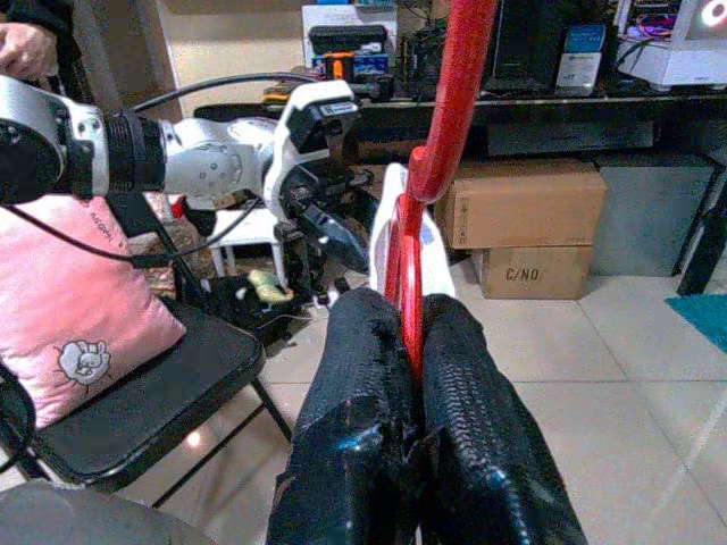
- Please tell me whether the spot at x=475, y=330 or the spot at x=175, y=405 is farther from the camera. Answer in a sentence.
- It would be the spot at x=175, y=405.
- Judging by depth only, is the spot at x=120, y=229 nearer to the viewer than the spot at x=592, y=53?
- Yes
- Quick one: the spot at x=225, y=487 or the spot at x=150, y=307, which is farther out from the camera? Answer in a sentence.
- The spot at x=225, y=487 is further.
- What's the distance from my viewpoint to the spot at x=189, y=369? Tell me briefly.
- 85.7 cm.
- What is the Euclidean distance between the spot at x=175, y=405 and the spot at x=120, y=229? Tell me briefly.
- Around 34.0 cm, point to point.
